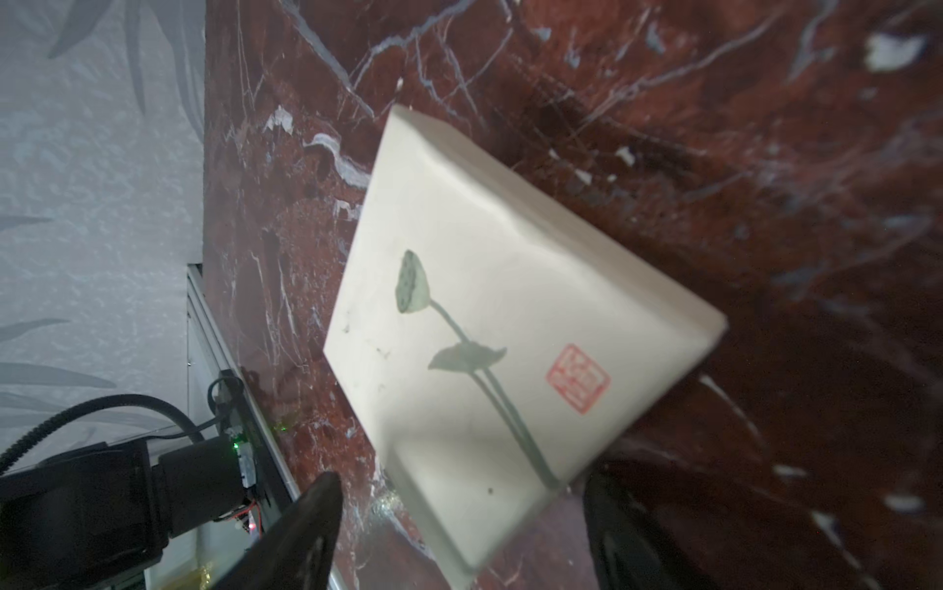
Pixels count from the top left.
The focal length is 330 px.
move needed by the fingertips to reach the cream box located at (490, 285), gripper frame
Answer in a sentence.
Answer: Getting the fingertips onto the cream box located at (490, 285) requires moving 6 mm right, 59 mm up and 1 mm forward.
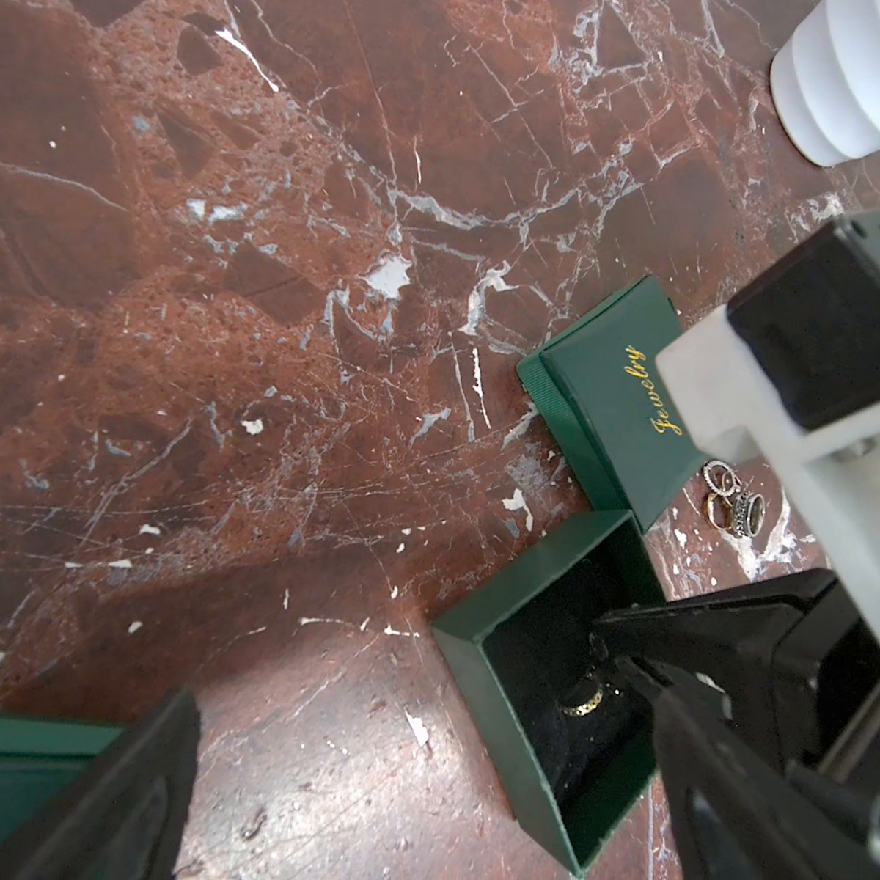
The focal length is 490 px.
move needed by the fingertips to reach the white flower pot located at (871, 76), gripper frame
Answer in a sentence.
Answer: Getting the fingertips onto the white flower pot located at (871, 76) requires moving 278 mm right, 139 mm up and 310 mm forward.
